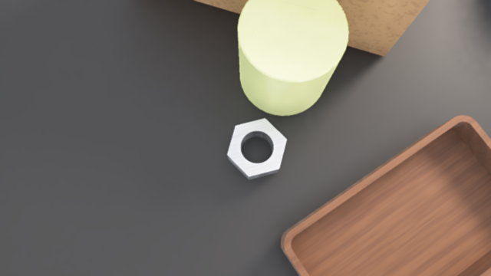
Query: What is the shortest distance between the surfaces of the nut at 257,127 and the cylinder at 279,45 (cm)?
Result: 0.9
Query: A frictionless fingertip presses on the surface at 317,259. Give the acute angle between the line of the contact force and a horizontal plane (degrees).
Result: 90
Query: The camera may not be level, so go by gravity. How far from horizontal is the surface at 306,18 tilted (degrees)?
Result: 0
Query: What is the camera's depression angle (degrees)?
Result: 78
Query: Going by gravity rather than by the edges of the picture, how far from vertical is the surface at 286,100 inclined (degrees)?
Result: 0
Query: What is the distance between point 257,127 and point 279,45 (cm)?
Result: 5.8
